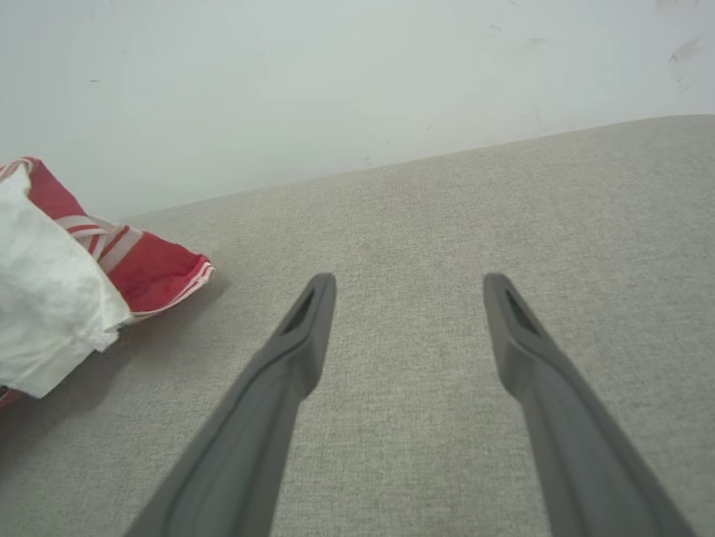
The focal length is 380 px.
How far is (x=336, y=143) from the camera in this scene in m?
0.597

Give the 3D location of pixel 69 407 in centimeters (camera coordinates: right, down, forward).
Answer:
(-19.0, 9.2, 26.5)

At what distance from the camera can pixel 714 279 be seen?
0.188 meters

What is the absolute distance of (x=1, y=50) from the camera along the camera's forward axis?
58.4 centimetres

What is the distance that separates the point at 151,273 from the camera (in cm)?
27.7

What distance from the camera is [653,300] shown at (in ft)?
0.626

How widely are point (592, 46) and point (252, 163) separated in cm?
53.4

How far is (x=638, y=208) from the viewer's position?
0.250 metres

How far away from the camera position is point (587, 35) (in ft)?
1.466

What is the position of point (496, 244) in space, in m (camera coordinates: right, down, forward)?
(0.100, -0.017, 0.259)

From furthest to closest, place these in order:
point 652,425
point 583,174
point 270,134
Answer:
point 270,134 → point 583,174 → point 652,425

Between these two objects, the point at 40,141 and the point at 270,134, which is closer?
the point at 270,134

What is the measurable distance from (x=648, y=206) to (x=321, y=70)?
1.489ft

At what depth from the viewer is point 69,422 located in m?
0.254

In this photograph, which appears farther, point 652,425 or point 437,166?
point 437,166

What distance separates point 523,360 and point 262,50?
58.1 cm

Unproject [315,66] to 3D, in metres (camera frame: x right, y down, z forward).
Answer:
(-0.058, -0.285, 0.530)

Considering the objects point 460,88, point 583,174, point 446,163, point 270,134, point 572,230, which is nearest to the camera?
point 572,230

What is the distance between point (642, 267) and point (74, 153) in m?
0.830

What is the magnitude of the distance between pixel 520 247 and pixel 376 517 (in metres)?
0.185

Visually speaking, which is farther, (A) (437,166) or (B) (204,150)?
(B) (204,150)

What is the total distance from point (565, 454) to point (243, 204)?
0.439 metres

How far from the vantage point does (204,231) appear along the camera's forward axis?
1.353 ft
